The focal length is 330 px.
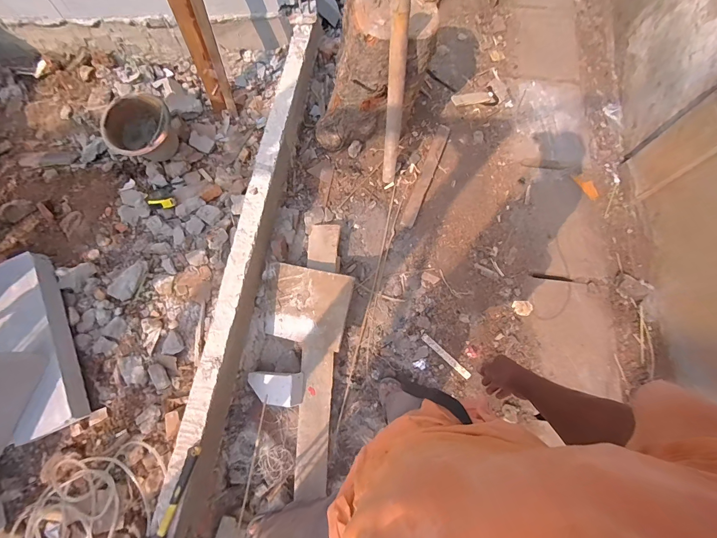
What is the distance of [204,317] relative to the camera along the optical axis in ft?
3.917

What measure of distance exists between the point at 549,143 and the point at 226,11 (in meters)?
1.647

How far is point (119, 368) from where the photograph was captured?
112.7cm

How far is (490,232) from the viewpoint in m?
1.539

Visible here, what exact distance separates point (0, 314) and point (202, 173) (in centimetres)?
81.1

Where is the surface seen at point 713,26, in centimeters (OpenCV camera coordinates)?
(137.0, -93.4, 126.8)

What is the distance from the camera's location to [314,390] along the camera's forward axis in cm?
119.8

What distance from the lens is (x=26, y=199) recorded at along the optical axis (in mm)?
1191

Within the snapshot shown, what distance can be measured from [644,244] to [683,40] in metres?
0.888

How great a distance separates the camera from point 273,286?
126.4cm

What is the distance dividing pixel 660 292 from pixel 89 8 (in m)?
2.658

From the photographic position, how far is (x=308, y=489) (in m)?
1.099

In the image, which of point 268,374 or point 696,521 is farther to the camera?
point 268,374

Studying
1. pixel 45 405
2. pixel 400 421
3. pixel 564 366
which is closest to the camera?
pixel 400 421

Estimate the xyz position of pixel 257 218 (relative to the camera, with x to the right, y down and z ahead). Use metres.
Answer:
(-0.366, -0.180, 1.184)

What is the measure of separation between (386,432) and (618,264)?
153.3 cm

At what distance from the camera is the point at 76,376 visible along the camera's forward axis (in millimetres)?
1077

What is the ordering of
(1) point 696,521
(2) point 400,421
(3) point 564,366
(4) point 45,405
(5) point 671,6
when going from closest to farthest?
(1) point 696,521 < (2) point 400,421 < (4) point 45,405 < (3) point 564,366 < (5) point 671,6

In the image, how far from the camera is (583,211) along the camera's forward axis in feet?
5.276

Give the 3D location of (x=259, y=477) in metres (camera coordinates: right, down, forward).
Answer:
(-0.346, 0.732, 1.155)

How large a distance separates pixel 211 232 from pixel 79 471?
0.872 metres

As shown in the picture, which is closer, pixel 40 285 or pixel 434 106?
pixel 40 285
